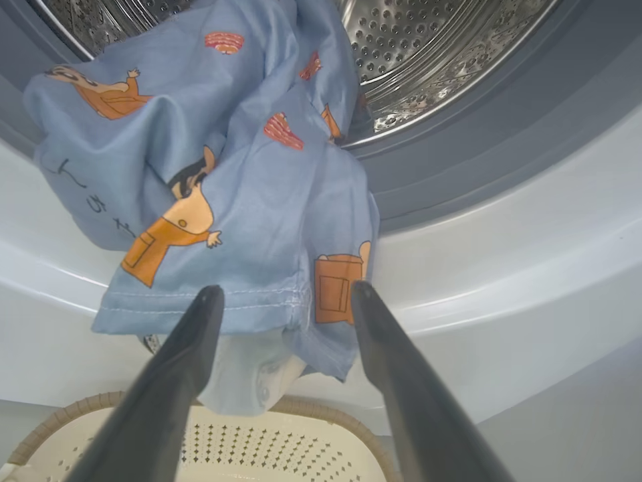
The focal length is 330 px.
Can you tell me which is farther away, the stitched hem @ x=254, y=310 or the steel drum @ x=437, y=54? Farther: the steel drum
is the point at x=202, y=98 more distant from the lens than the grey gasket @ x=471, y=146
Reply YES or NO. NO
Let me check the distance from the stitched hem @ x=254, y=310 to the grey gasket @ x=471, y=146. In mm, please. Best guess: 124 millimetres.
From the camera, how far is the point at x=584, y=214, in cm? Its depth is about 16.7 centimetres.
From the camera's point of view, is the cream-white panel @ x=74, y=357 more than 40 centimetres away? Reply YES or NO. NO
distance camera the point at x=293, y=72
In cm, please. Estimated at 16.6 centimetres.
